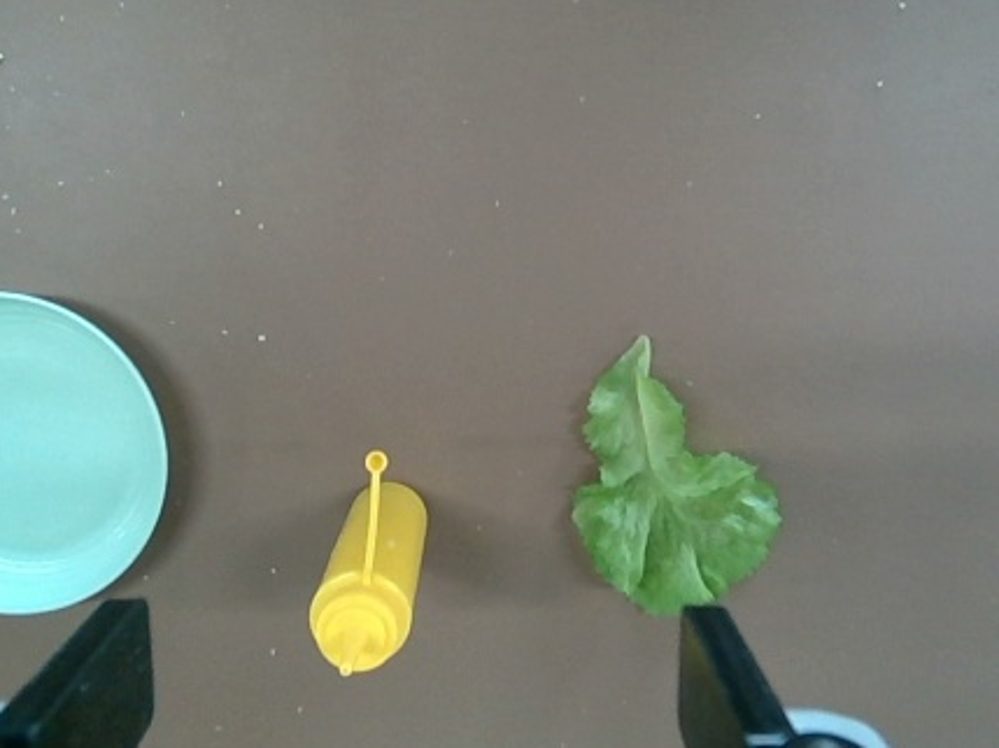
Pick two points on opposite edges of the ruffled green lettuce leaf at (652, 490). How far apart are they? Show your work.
Real span: about 14.0 cm
Edge pixels: (587, 414), (733, 584)
Span in pixels = sqrt((733 - 587)^2 + (584 - 414)^2) = 224 px
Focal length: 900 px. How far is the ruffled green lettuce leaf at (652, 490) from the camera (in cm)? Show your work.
Depth = focal length * real span / span in pixels = 900 * 14.0 / 224 = 56.2 cm
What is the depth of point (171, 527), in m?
0.56
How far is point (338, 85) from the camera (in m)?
0.53
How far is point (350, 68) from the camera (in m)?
0.53
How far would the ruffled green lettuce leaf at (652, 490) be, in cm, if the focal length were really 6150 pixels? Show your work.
Depth = focal length * real span / span in pixels = 6150 * 14.0 / 224 = 384.4 cm
